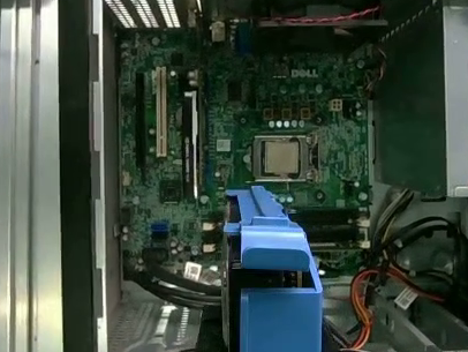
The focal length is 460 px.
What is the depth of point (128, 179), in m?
0.437
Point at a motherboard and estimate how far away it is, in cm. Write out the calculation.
Pixel: (225, 115)
Opposite edges: (121, 144), (368, 144)
Span in pixels = 368 − 121 = 247 px
True span ≈ 24.2 cm
Depth = focal length × true span / span in pixels = 460 × 24.2 / 247 = 45.1 cm
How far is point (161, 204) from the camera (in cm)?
44.2
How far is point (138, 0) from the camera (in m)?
0.354
